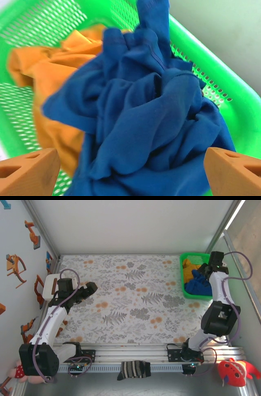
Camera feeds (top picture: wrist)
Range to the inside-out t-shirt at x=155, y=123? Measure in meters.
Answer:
0.125m.
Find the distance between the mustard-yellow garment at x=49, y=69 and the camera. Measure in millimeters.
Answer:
220mm.
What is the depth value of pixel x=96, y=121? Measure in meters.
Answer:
0.166m.
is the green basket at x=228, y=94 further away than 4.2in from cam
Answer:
Yes.
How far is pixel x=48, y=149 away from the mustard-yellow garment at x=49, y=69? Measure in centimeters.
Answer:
16.2cm.
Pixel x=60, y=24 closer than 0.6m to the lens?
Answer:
Yes.
